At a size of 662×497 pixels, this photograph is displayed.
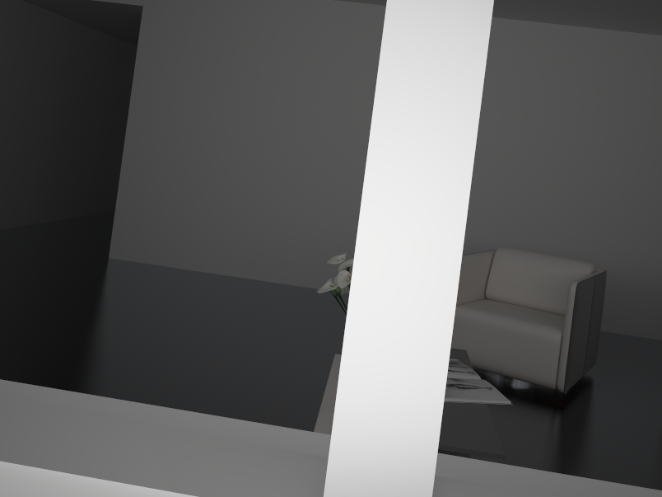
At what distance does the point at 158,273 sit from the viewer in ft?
20.3

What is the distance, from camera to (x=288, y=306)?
558 cm

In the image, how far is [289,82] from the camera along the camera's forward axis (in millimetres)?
6197

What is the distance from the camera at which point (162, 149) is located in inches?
252

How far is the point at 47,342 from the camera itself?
13.2 ft

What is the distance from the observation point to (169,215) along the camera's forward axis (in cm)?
646

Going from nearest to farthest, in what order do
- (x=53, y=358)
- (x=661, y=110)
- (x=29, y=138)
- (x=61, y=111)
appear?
(x=53, y=358)
(x=661, y=110)
(x=29, y=138)
(x=61, y=111)

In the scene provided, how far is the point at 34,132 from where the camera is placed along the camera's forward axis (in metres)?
7.57

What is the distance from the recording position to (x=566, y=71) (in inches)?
232

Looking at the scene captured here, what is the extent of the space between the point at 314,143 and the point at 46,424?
18.5ft

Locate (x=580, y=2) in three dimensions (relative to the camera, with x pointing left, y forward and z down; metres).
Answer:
(-1.81, 5.01, -1.77)

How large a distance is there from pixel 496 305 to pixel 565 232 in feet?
5.92

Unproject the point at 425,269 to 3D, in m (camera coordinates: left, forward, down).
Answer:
(-0.07, 0.55, 0.02)

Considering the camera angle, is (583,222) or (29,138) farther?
(29,138)

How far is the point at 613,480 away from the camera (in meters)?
3.15

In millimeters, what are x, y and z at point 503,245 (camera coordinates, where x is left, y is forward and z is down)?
(-1453, 6142, -29)

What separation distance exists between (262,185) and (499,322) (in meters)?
2.80

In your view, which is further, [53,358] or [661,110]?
[661,110]

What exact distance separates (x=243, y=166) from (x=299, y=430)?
18.2 feet

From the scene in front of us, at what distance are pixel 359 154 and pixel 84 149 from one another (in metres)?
4.14

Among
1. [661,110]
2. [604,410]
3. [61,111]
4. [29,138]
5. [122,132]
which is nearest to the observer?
[604,410]

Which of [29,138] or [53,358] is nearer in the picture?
[53,358]

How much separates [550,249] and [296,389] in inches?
124
